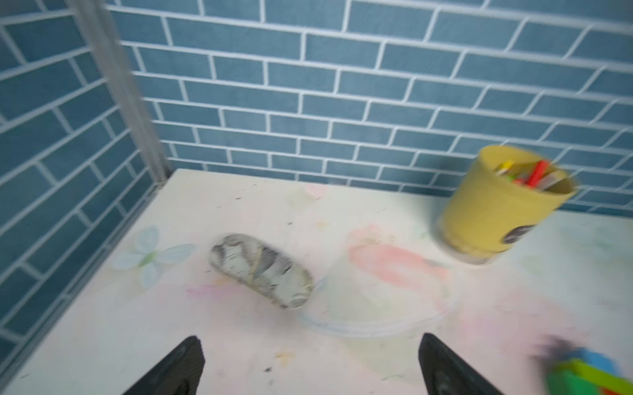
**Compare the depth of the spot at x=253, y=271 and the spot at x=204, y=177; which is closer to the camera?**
the spot at x=253, y=271

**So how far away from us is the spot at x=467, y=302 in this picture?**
34.4 centimetres

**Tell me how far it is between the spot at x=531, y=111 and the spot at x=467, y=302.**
35.7 centimetres

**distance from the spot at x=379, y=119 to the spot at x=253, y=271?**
35.2 centimetres

